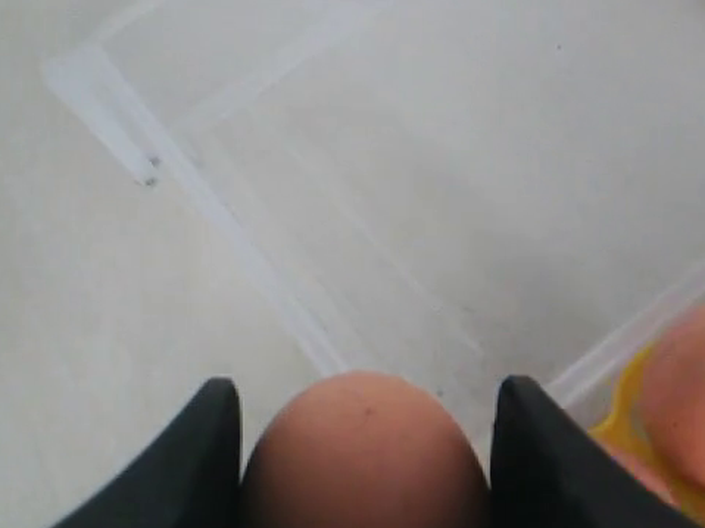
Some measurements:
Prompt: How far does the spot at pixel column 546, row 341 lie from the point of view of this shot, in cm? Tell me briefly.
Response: About 24.6 cm.

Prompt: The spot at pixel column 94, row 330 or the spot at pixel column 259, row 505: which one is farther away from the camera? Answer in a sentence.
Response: I think the spot at pixel column 94, row 330.

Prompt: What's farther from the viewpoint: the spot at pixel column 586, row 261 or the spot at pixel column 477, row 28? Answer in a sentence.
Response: The more distant is the spot at pixel column 477, row 28.

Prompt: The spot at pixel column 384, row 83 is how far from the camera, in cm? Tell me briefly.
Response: 33.8 cm or so.

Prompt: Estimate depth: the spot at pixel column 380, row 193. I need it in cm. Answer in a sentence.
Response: It's roughly 30.3 cm from the lens.

